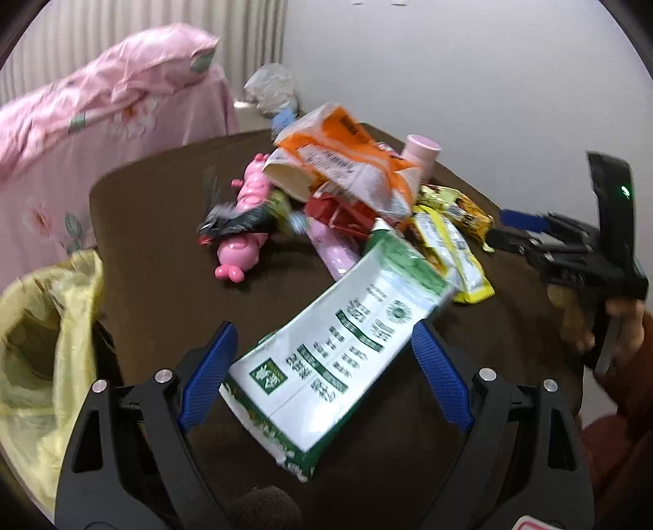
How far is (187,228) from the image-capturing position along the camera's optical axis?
0.20 m

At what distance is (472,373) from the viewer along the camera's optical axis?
70 millimetres

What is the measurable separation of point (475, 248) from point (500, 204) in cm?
61.6

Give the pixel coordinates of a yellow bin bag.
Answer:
(45, 326)

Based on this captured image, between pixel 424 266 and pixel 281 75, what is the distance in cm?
186.9

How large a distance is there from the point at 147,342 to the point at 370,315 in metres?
0.14

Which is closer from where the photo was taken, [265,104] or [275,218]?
[275,218]

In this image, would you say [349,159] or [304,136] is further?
[349,159]

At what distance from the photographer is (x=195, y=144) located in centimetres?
31.5

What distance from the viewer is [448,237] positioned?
8.94 inches

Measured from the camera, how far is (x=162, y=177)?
0.25 metres

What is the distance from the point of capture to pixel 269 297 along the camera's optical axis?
168 mm

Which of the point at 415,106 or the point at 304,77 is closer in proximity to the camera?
the point at 415,106

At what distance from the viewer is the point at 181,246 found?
0.603ft

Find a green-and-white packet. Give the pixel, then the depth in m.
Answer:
(339, 351), 0.118 m

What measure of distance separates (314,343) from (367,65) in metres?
1.29

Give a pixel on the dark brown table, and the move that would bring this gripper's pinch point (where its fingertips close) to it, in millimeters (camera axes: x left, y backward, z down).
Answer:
(163, 228), offset (145, -63, -63)

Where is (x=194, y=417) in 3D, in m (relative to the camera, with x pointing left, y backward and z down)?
(0.042, -0.061, 0.051)

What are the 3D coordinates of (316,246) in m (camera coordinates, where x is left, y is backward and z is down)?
(0.005, -0.196, -0.011)

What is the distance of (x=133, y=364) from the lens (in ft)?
0.37

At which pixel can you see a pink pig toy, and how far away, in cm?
[238, 254], 16.6 cm
